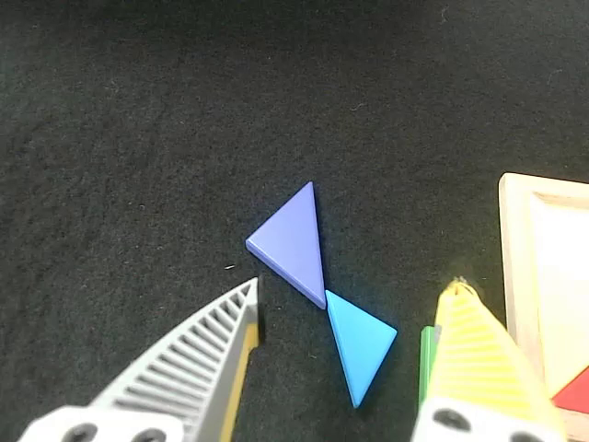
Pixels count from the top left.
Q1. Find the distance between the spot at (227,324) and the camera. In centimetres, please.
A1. About 10.9 cm

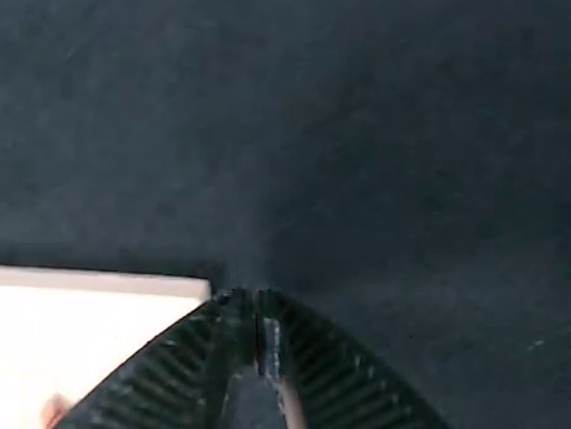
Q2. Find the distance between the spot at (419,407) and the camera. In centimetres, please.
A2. About 9.3 cm

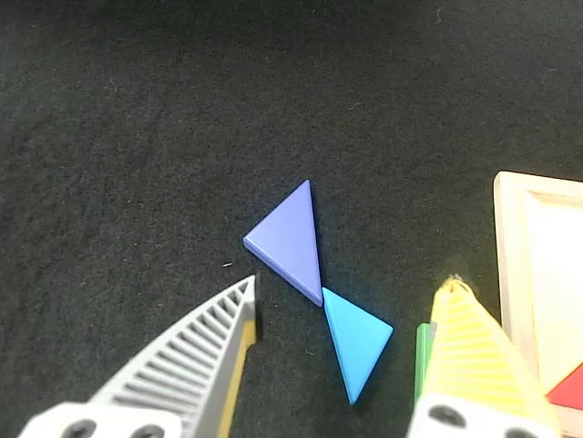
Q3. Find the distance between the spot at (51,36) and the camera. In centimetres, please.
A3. About 28.8 cm

